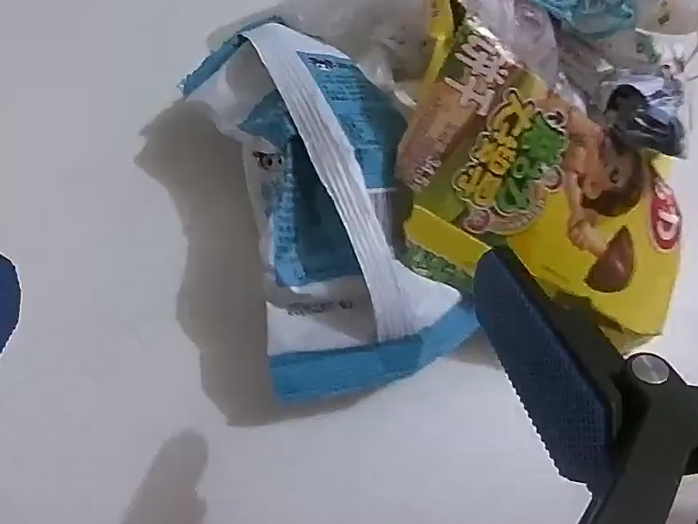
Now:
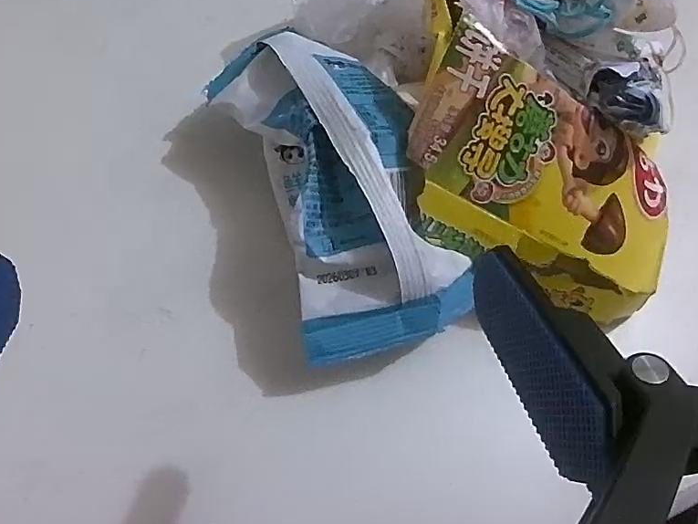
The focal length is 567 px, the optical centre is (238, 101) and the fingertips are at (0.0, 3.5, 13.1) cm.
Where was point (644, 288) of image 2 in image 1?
[649, 329]
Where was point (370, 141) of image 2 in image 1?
[354, 158]
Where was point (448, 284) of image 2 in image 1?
[432, 322]
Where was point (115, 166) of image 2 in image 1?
[91, 163]
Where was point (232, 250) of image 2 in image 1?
[202, 265]
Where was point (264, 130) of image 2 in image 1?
[240, 135]
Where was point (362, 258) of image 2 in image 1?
[336, 290]
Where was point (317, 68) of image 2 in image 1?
[301, 69]
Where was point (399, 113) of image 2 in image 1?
[389, 124]
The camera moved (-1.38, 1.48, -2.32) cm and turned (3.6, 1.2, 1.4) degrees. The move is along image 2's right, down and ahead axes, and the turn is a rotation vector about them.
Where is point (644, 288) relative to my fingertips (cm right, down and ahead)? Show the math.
In image 1: (649, 329)
Lens distortion: too large to triangulate
Depth by eye ≈ 17.6 cm
Right of the camera ≈ 16.4 cm
Down from the camera ≈ 7.6 cm
From the fingertips = (right, down, depth) - fingertips = (16.4, 7.6, 17.6) - (0.0, 3.5, 13.1) = (16.4, 4.1, 4.5) cm
Would closing now pinch that exact spot? no
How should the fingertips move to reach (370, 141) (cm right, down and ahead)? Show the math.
In image 1: (354, 158)
Lens distortion: small
Corrected for the turn = (354, 158) rotated by (-3.6, -1.2, -1.4) degrees = (344, 191)
Disparity in y = 191 - 141 = 50 px
Pixels from centre = 191 - 101 = 90 px
Depth = (focal length × move down - pixels from centre × move ahead) / disparity = (567 × 1.48 - 90 × (-2.32)) / 50 = (839.16 - (-208.8)) / 50 = 1047.96 / 50 = 21.0 cm
Right of the camera = (x - centre x) × depth / focal length = (370 - 238) × 21.0 / 567 = 4.9 cm
Down from the camera = (y - centre y) × depth / focal length = (141 - 101) × 21.0 / 567 = 1.5 cm
From the fingertips = (right, down, depth) - fingertips = (4.9, 1.5, 21.0) - (0.0, 3.5, 13.1) = (4.9, -2.0, 7.9) cm
Would closing now pinch that exact spot? no
